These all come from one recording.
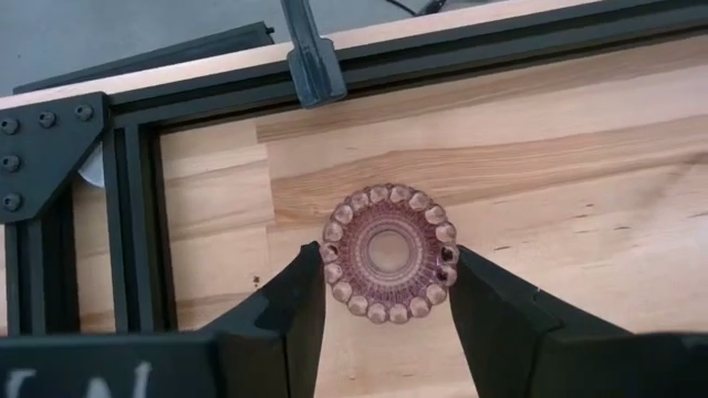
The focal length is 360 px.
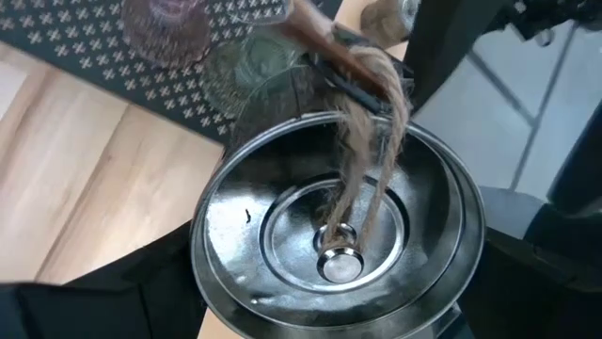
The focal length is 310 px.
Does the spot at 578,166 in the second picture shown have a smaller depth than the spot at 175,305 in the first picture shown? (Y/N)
Y
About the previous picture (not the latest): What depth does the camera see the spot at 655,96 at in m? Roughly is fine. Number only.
0.19
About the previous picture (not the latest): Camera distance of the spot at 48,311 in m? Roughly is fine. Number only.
0.18
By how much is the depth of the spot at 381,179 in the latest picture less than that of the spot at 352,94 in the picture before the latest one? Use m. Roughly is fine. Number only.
0.11
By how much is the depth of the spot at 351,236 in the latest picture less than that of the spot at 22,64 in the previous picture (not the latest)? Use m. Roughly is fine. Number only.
1.07
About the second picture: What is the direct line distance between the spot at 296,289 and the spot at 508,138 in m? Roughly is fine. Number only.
2.42
